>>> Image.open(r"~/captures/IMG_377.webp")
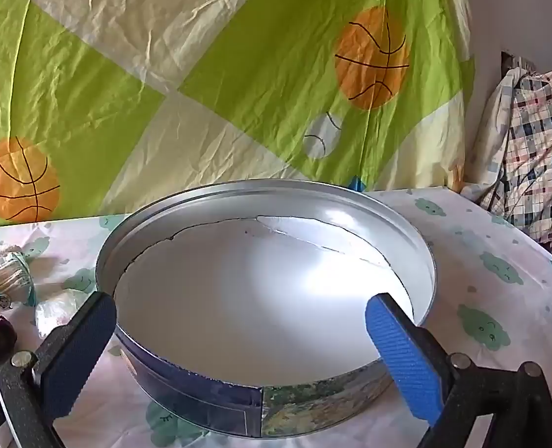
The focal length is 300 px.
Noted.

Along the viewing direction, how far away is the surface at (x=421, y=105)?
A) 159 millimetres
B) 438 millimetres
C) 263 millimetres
B
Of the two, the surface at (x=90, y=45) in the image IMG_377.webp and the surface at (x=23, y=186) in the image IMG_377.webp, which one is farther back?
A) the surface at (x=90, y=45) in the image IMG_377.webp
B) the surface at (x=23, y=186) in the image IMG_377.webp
B
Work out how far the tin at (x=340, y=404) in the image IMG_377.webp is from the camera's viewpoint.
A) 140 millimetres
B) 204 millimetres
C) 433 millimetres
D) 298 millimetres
A
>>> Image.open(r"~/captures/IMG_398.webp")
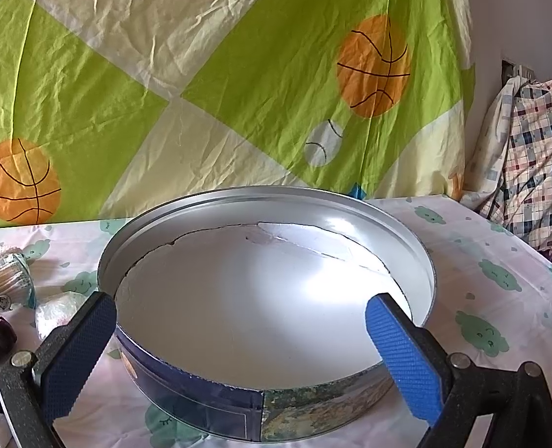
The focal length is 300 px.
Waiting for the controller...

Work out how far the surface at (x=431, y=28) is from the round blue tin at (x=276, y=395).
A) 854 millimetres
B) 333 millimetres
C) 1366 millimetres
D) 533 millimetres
D
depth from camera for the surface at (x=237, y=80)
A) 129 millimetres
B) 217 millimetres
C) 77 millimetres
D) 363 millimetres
D
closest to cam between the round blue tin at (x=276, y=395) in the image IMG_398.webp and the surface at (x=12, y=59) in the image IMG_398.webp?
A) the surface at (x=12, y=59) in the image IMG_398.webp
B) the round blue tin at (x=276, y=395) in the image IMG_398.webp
B
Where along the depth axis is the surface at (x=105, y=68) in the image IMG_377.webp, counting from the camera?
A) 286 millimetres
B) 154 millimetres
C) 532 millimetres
A
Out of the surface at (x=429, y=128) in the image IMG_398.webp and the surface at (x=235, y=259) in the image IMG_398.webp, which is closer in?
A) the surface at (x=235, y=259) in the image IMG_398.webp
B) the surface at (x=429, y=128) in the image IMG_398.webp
A
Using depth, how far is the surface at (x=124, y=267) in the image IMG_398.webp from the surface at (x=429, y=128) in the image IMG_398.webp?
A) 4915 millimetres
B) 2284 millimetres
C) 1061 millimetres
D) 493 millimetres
D
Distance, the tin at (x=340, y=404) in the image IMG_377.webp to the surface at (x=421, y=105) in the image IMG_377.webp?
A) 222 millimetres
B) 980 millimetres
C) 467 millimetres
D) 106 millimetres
C
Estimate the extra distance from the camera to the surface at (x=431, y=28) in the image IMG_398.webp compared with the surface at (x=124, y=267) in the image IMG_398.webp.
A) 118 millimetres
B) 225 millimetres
A
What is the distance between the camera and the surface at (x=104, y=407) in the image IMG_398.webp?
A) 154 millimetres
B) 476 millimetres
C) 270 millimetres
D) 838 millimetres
A
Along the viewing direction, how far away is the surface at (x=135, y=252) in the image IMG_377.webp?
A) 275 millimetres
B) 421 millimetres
A
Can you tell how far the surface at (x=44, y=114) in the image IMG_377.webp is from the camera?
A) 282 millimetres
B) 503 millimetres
A
